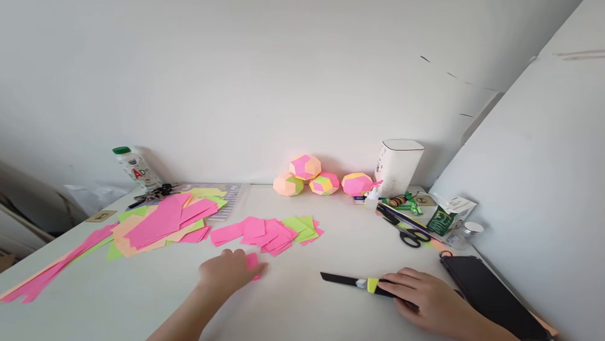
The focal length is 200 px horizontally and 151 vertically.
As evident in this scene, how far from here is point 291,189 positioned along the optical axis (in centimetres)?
56.9

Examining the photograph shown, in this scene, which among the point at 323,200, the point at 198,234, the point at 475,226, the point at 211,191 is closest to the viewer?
the point at 475,226

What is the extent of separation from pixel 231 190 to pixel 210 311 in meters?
0.457

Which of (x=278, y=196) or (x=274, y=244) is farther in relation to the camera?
(x=278, y=196)

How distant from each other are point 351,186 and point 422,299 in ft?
1.163

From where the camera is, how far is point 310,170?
527mm

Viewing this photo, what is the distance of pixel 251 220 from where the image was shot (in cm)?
51.5

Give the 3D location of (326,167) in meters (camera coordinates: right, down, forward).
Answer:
(0.076, -0.013, 0.621)

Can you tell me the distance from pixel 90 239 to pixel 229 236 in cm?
35.3

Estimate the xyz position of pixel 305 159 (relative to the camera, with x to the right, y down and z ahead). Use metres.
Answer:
(0.007, -0.039, 0.539)

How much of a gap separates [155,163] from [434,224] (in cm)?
87.8

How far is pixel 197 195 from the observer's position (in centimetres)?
64.1

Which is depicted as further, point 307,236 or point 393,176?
point 393,176

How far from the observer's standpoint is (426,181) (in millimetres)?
619

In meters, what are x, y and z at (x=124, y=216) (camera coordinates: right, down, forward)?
(-0.516, 0.178, 0.562)

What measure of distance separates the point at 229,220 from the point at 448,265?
0.506 m

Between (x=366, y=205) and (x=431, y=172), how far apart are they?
0.271 m

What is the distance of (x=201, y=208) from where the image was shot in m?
0.570

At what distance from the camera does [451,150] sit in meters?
0.544

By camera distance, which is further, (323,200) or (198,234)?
(323,200)

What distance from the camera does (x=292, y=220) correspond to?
50.6cm

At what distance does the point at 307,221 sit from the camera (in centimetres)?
49.9

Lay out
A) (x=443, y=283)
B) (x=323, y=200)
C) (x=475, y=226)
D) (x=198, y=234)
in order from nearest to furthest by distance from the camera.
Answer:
(x=443, y=283)
(x=475, y=226)
(x=198, y=234)
(x=323, y=200)
